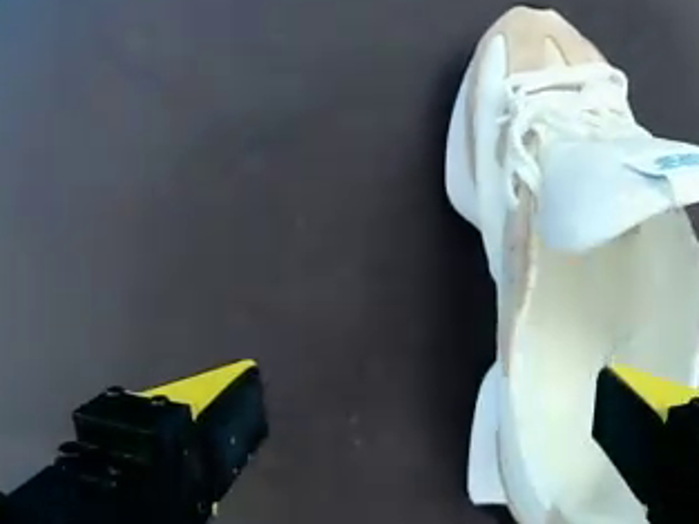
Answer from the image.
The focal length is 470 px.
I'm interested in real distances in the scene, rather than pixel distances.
The vector from the spot at [351, 128] to the spot at [342, 328] has a length of 12.1 cm.
The estimated depth of the spot at [39, 65] from the camera is 33.3 cm.
The camera is separated from the spot at [300, 464] by 25.0 cm.
The range from the camera to the spot at [88, 68] is 32.2 cm.
From where the picture was taken, the spot at [106, 259] is about 28.7 cm away.
Measured in 3D, the distance from the spot at [88, 68] to the spot at [300, 464] is 33.1 cm.
The image puts the spot at [467, 141] at a depth of 23.7 cm.
